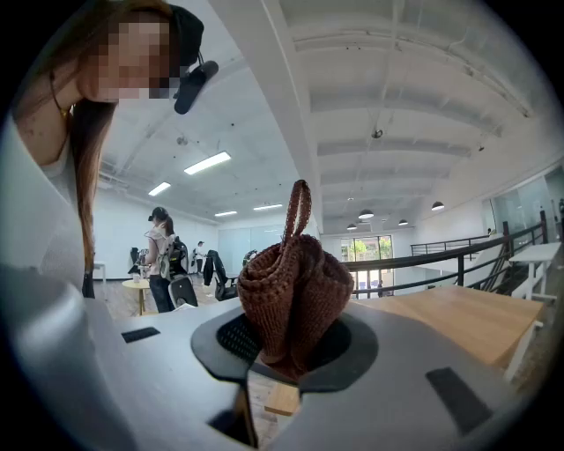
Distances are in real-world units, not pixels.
Q1. How far would I have to move to get from pixel [359, 127] to pixel [381, 213] in a straight line?
A1. 5.68 meters.

Q2. Which of pixel [359, 127] or pixel [381, 213] is the shorter distance from the camera?
A2. Pixel [359, 127].

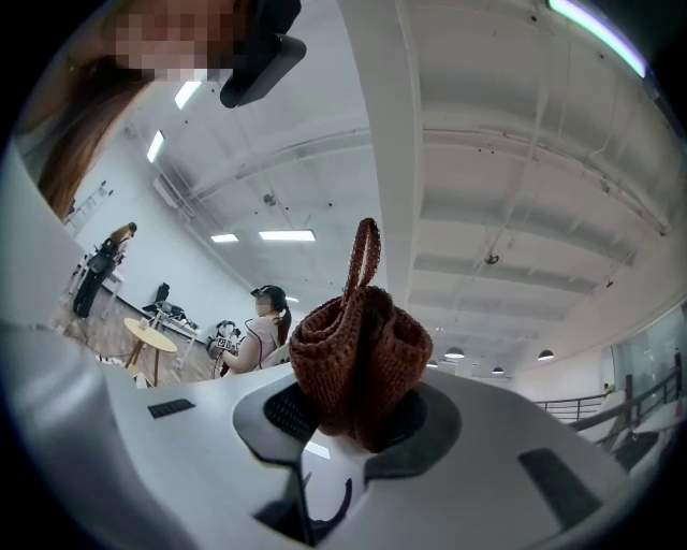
Q3. How far would I have to move to get from pixel [458, 295] to pixel [365, 161] in a straight line?
A3. 3.91 meters.

Q4. Which of pixel [365, 161] or pixel [458, 295] is the shorter distance from the camera?
A4. Pixel [365, 161].

